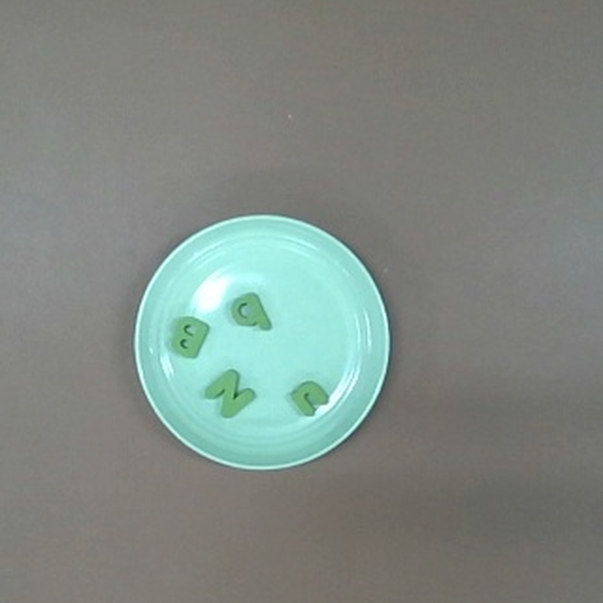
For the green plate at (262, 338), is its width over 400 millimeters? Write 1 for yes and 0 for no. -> 0
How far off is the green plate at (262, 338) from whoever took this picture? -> Maybe 59.4 centimeters.
